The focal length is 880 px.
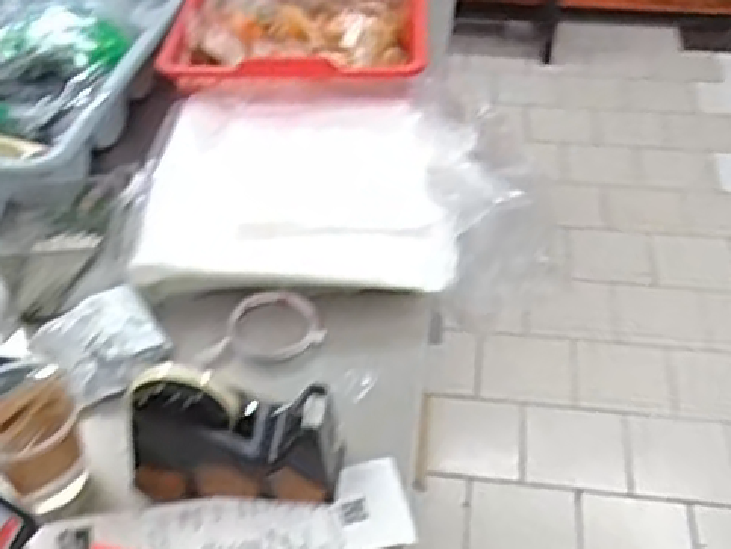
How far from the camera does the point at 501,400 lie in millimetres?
1882

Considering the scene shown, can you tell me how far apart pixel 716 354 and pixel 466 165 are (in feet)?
4.199

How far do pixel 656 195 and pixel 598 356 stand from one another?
65.3 centimetres

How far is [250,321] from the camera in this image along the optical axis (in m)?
0.834

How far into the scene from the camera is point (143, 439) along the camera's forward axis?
685mm

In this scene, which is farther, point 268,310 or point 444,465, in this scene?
point 444,465

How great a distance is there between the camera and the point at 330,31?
1168mm

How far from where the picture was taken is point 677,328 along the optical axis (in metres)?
2.039

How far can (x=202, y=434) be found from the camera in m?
0.665

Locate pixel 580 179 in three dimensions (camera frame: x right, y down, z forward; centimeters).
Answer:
(59.1, -26.2, 244.0)

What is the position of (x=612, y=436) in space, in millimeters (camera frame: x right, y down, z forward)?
(521, 342, 1877)

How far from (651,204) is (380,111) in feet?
5.354

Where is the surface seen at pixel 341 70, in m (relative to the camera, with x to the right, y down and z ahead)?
(-0.028, -0.237, 1.023)

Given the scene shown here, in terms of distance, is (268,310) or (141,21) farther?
(141,21)

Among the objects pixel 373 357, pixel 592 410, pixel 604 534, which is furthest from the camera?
pixel 592 410

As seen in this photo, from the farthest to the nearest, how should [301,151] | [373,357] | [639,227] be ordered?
[639,227], [301,151], [373,357]

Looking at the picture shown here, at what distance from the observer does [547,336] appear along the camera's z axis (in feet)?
6.536

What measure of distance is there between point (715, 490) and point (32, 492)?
4.605 feet

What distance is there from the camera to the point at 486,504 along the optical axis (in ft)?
5.349

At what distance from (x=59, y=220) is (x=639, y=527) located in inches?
48.63

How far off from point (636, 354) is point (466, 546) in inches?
25.77

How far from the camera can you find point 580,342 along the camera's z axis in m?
1.997

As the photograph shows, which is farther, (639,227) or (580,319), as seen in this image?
(639,227)
